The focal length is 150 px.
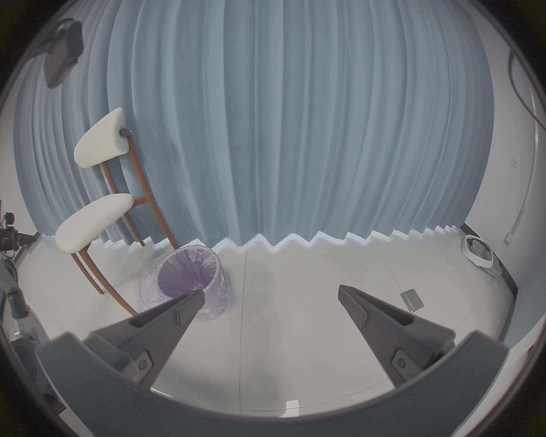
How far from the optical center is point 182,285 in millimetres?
467

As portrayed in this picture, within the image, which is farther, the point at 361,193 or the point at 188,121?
the point at 361,193

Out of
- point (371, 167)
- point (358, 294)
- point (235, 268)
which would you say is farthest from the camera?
point (235, 268)

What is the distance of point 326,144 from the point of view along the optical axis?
0.53m

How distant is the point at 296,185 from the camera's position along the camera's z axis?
0.67m

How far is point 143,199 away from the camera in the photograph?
53.0cm

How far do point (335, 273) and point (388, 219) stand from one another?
48.1 cm

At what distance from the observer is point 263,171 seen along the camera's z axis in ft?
2.08

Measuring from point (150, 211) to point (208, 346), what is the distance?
0.74m

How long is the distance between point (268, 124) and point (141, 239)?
3.406 ft

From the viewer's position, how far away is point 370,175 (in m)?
0.60

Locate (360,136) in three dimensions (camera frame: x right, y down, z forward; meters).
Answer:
(0.367, -0.343, 0.507)

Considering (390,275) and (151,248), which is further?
(151,248)

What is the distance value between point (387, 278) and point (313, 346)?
1.621ft

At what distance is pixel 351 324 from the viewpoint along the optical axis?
0.45 m

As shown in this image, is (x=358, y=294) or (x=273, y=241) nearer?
(x=358, y=294)

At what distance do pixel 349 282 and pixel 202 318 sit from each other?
662mm

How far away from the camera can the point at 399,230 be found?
79.6 cm

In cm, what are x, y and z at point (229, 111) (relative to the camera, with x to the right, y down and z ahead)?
(-15.5, -38.8, 45.1)

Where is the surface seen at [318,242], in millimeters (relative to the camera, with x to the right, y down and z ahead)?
(267, 142, 838)

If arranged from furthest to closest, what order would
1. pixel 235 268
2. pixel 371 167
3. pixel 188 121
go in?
pixel 235 268, pixel 371 167, pixel 188 121

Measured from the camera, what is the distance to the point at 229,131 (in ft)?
1.58

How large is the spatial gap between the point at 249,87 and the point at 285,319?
90.2 cm
